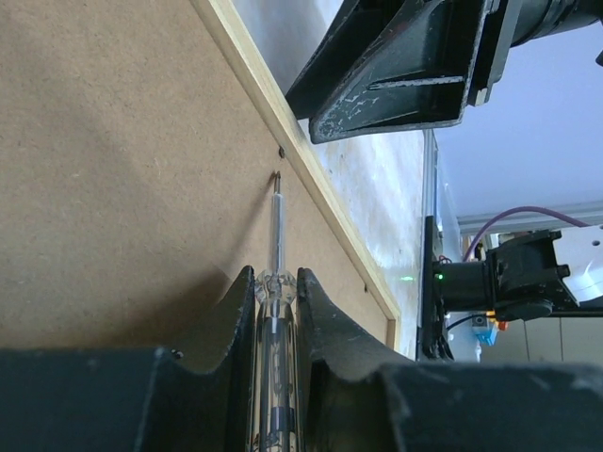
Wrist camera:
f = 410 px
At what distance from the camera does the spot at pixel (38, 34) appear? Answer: 10.1 centimeters from the camera.
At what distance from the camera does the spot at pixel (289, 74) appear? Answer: 23.2 centimeters from the camera.
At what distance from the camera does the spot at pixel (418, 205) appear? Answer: 55.2 centimeters from the camera.
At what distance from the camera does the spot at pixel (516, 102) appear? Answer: 65.6 centimeters from the camera.
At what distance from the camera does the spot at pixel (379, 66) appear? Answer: 19.6 centimeters from the camera.
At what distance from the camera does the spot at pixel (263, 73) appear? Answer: 19.3 centimeters from the camera.
